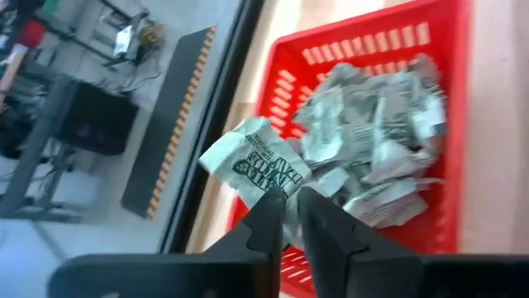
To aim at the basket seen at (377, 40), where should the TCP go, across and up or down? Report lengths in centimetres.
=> Translate 5.5 centimetres right and 6.3 centimetres up.
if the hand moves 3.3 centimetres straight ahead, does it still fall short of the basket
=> Yep.
